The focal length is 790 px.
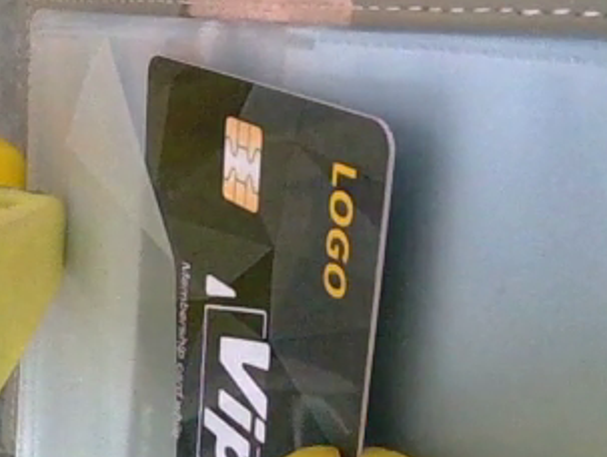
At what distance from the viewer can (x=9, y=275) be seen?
128 mm

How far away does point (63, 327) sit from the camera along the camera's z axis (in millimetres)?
150

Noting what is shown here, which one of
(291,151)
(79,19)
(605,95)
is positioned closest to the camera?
(605,95)

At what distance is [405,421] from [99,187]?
2.72 inches

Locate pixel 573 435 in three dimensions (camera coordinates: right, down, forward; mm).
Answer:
(27, 20, 76)

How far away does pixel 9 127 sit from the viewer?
19.0 centimetres

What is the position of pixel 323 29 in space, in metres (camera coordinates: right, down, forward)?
(0.003, -0.025, 0.096)

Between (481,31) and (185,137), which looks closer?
(481,31)

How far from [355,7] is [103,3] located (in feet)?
0.22

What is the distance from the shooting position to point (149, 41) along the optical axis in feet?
0.39

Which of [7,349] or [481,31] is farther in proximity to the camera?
[7,349]

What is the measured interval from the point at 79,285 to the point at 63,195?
17mm

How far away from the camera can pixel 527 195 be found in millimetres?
77

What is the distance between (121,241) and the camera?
0.13 meters

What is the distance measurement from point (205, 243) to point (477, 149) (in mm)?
44

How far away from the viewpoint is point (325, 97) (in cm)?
9.5

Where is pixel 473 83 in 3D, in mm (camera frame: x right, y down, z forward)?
(18, -15, 80)

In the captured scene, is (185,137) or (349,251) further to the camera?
(185,137)

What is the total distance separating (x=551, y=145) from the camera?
0.07 m

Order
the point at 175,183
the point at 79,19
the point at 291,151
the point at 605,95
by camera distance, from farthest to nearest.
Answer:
the point at 79,19 > the point at 175,183 > the point at 291,151 > the point at 605,95

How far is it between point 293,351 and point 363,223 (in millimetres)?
22

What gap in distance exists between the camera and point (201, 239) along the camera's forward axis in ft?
0.36
